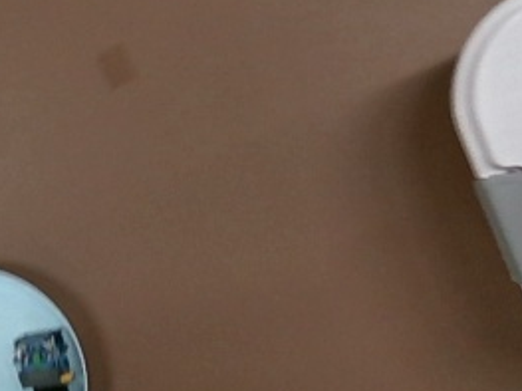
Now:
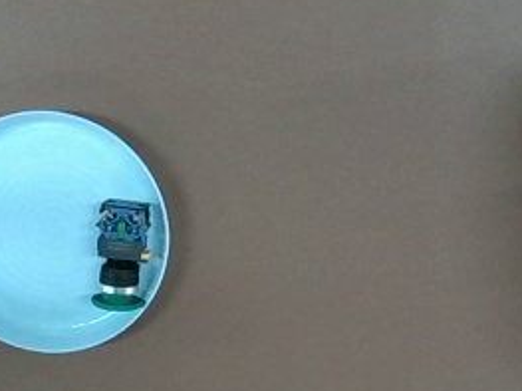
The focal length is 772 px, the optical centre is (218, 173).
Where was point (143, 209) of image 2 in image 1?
[54, 335]
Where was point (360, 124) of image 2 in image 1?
[224, 205]
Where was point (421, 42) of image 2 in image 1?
[256, 118]
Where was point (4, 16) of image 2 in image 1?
out of view
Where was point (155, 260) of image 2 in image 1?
[80, 379]
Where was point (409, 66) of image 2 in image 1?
[252, 142]
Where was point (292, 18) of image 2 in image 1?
[138, 129]
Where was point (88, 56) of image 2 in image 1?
out of view
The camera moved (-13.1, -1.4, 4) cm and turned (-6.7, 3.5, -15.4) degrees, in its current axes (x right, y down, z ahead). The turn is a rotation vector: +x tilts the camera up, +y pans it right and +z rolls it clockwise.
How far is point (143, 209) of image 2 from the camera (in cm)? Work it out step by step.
Same point in image 1: (54, 335)
Lens distortion: small
Without the rotation = (54, 335) rotated by (6.7, -3.5, 15.4) degrees = (-18, 190)
Shift in x = -18 − 143 = -161 px
Pixels from centre = -18 − 218 = -236 px
Depth = (focal length × move right − pixels from centre × move ahead) / shift = (772 × (-13.1) − (-236) × 4) / (-161) = (-10113.2 − (-944)) / (-161) = -9169.2 / (-161) = 57.0 cm
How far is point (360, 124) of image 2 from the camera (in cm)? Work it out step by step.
Same point in image 1: (224, 205)
Lens distortion: small
Without the rotation = (224, 205) rotated by (6.7, -3.5, 15.4) degrees = (181, 110)
Shift in x = 181 − 360 = -179 px
Pixels from centre = 181 − 218 = -37 px
Depth = (focal length × move right − pixels from centre × move ahead) / shift = (772 × (-13.1) − (-37) × 4) / (-179) = (-10113.2 − (-148)) / (-179) = -9965.2 / (-179) = 55.7 cm
